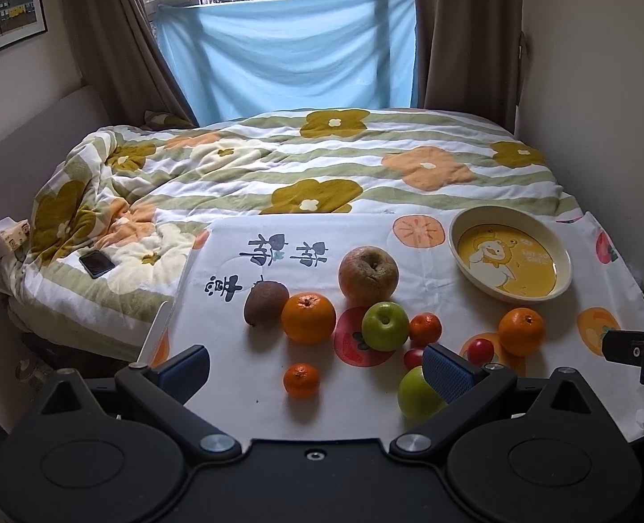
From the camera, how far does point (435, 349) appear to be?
0.132 meters

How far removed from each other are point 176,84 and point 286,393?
5.664ft

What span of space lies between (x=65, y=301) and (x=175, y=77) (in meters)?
1.336

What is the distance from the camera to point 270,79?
4.979 feet

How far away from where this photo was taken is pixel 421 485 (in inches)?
1.91

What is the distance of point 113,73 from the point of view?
1290 mm

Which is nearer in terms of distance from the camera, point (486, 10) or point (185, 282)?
point (185, 282)

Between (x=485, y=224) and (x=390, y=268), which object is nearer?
(x=390, y=268)

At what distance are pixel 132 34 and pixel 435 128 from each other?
1.504m

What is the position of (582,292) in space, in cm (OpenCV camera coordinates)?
(39.0, 4.3, 38.3)

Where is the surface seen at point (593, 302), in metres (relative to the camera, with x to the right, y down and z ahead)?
(0.402, 0.057, 0.367)

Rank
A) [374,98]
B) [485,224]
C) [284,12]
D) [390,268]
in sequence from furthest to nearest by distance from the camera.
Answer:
1. [374,98]
2. [284,12]
3. [485,224]
4. [390,268]

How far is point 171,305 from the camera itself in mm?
399

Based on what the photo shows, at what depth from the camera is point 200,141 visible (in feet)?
3.965

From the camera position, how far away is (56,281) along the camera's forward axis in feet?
2.358

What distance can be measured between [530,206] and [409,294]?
0.660m

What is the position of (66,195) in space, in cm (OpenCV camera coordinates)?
(-81.6, -21.9, 82.1)

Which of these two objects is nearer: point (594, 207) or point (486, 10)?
point (594, 207)

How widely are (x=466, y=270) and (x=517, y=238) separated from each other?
156 millimetres

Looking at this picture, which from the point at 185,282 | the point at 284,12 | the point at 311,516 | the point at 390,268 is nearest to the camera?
the point at 311,516

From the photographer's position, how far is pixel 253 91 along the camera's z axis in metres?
1.558

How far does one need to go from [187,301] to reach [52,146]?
122.8cm

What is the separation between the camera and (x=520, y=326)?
0.316 m
